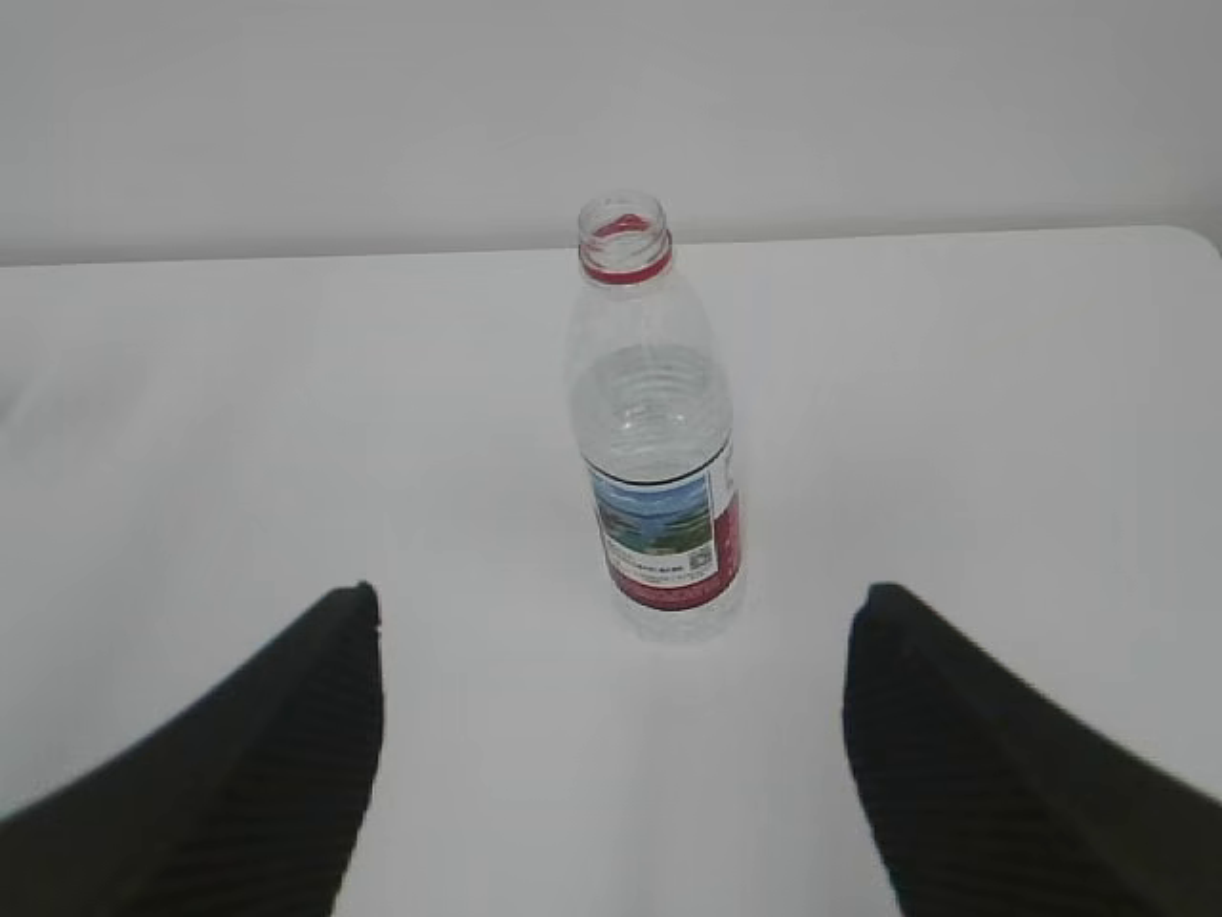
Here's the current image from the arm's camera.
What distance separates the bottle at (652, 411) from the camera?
34.1 cm
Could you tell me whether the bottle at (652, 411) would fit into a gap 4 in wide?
yes
